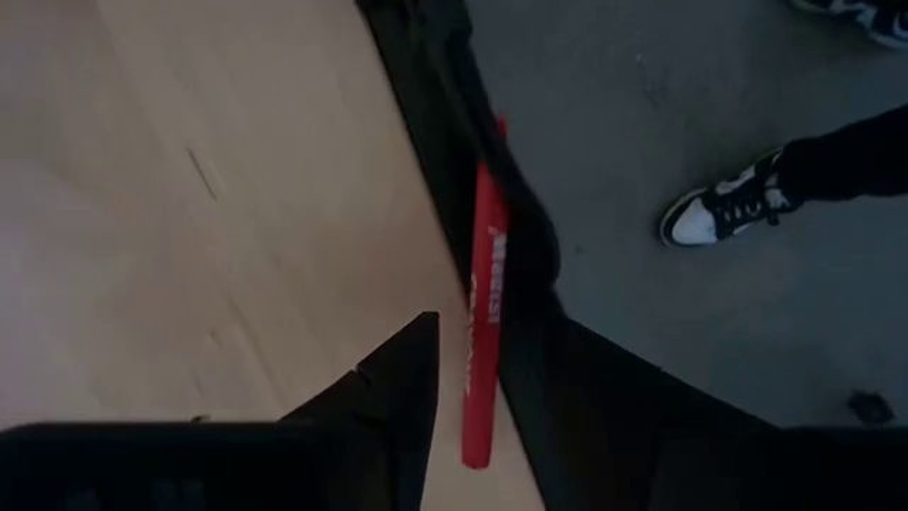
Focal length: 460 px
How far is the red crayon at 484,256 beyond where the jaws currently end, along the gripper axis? 0.013 m
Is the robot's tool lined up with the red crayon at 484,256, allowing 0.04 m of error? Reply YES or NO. YES
